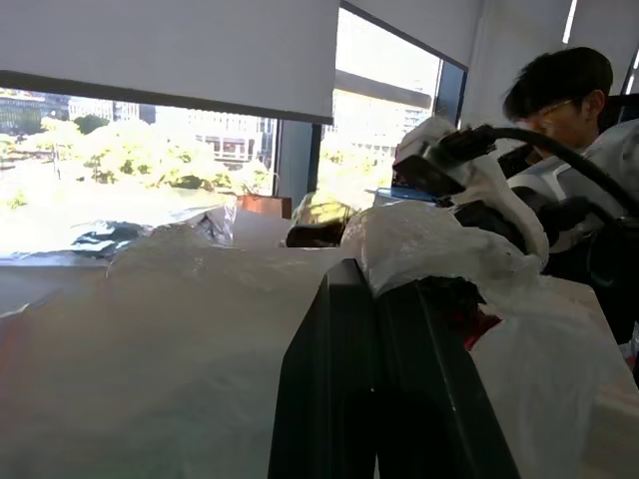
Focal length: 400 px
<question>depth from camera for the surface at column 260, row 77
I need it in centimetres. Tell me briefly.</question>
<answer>Roughly 87.0 cm from the viewpoint.</answer>
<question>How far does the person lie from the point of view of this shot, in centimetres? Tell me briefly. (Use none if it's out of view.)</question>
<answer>Estimated at 85.0 cm.</answer>
